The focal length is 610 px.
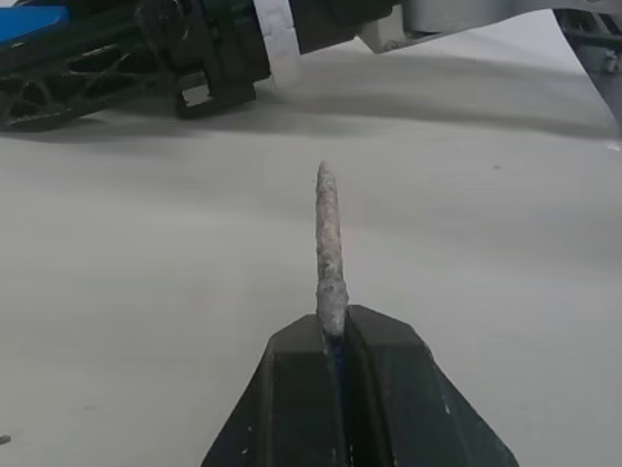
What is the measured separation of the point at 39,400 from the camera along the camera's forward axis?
12.1 cm

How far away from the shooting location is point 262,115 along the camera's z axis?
0.219 meters

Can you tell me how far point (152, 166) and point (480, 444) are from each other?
0.148 m

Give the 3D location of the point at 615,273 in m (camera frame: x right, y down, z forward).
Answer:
(0.081, 0.011, 0.165)

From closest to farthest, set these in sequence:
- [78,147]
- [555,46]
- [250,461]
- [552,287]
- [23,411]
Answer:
1. [250,461]
2. [23,411]
3. [552,287]
4. [78,147]
5. [555,46]

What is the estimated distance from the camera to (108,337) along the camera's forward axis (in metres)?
0.135

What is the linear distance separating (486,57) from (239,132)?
129 millimetres

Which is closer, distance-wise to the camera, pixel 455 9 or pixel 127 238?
pixel 127 238

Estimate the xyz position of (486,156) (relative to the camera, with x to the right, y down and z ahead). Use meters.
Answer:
(0.059, -0.026, 0.209)

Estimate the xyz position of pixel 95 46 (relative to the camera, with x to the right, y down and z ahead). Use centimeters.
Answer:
(-6.3, -5.5, 17.7)

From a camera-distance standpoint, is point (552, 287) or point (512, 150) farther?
point (512, 150)

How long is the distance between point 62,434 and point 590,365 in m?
0.116

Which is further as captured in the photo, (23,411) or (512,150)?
(512,150)

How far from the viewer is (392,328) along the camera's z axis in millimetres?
85

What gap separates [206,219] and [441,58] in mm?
150

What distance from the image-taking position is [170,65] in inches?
7.28

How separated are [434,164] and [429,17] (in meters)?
0.048

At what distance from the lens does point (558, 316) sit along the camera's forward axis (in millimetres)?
150

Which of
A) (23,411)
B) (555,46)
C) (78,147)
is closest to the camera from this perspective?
(23,411)

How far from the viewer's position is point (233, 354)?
0.436 feet

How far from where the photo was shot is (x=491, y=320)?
0.481 ft

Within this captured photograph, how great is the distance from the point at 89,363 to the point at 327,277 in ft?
0.206

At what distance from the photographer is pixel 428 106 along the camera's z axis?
0.235m
